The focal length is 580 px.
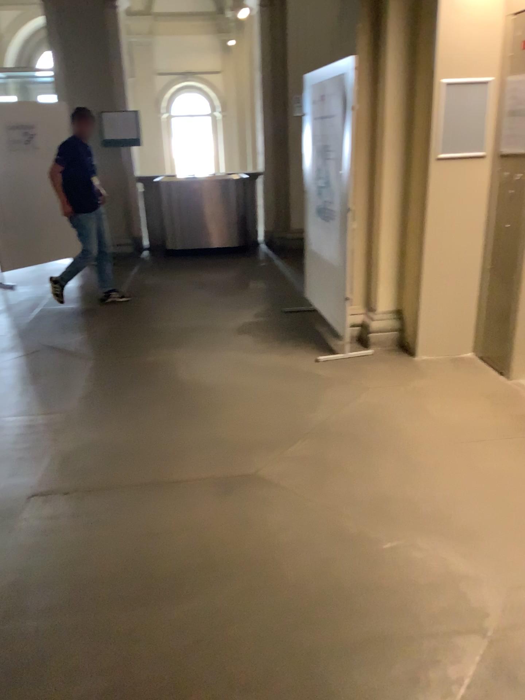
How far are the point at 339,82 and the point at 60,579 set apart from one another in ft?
11.8

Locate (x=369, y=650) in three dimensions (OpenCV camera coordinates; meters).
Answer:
(0.33, 0.94, 1.81)

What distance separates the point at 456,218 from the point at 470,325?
75 centimetres

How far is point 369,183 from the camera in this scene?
412 cm

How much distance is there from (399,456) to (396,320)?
64.2 inches

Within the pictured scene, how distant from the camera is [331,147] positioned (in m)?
4.30

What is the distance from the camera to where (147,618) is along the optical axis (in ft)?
6.43

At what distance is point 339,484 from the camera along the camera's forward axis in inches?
105

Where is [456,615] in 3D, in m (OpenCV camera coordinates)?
(0.64, 0.89, 1.93)

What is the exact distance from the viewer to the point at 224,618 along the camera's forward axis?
6.39ft

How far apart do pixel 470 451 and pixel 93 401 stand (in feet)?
7.22

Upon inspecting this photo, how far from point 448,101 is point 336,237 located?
4.13 feet

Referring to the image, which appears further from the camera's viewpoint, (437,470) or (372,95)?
(372,95)

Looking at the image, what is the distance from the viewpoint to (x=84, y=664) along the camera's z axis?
5.88 feet

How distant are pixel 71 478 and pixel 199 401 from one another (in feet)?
3.19

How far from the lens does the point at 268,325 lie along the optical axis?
4848mm

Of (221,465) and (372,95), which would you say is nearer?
(221,465)

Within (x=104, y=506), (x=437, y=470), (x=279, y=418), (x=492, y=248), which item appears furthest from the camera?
(x=492, y=248)

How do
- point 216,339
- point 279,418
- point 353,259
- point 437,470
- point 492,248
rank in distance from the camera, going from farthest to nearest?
point 216,339
point 353,259
point 492,248
point 279,418
point 437,470

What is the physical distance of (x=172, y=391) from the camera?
12.1 ft

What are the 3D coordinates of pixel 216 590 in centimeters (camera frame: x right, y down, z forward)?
(-17, 86, 206)

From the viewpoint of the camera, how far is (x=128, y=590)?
2.08m

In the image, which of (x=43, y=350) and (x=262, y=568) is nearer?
(x=262, y=568)
